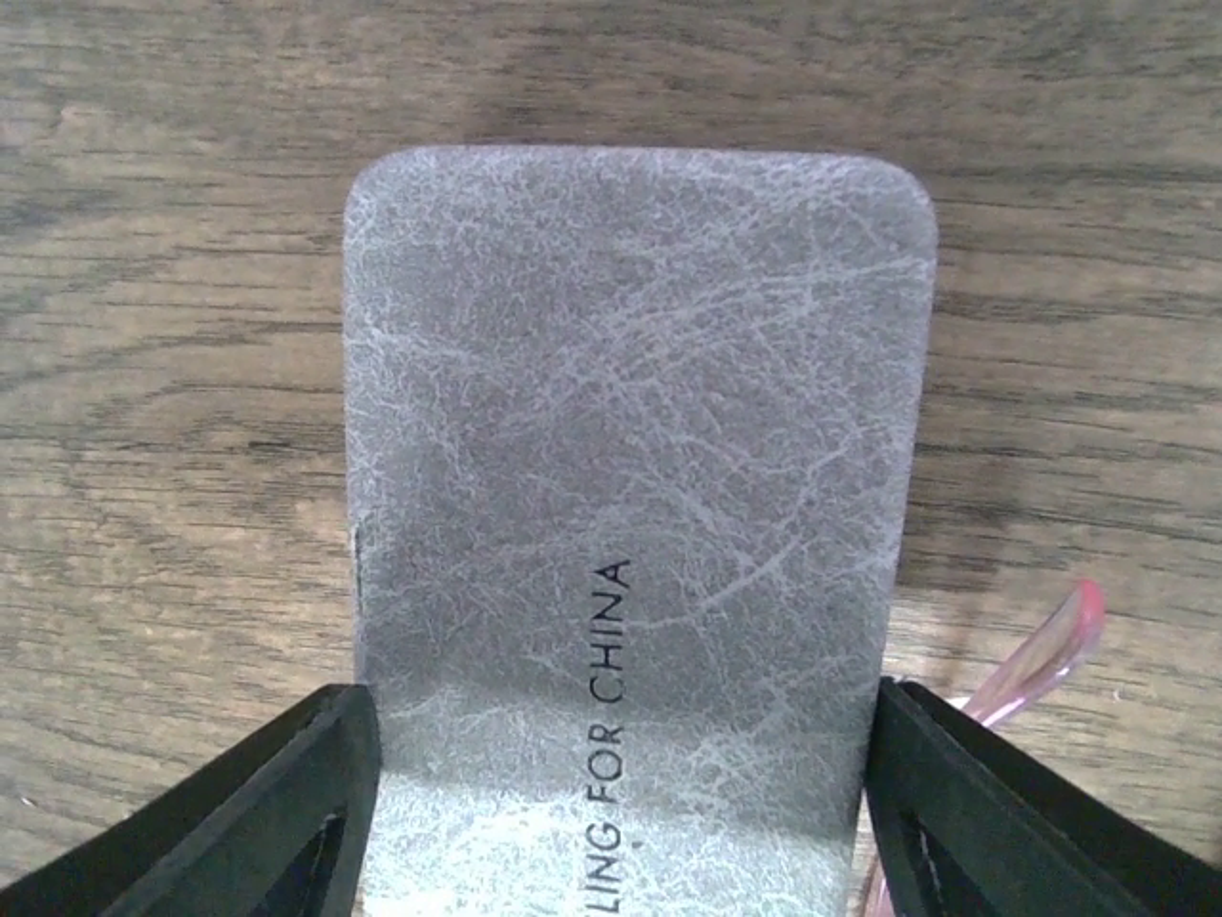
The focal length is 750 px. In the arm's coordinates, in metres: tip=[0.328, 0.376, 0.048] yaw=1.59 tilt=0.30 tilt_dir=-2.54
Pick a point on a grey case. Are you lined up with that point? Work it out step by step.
Grey case: at (634, 363)
Spot straight below the gripper: (619, 727)
Gap right in the picture ≈ 0.002 m
Gap up in the picture ≈ 0.047 m
Picture right, in the arm's axes = (cos(yaw), sin(yaw)) = (cos(1.59), sin(1.59)) = (-0.019, 1.000)
Picture up, in the arm's axes = (-sin(yaw), cos(yaw)) = (-1.000, -0.019)
Move = gap right × picture right + gap up × picture up = 0.002 × (-0.019, 1.000) + 0.047 × (-1.000, -0.019) = (-0.047, 0.001) m
Goal = tip + move = (0.328, 0.376) + (-0.047, 0.001) = (0.281, 0.377) m
Length of the move = √((-0.047)² + 0.001²) = 0.047 m
Lined up (within 0.02 m)? 0.047 ≥ 0.02, so no
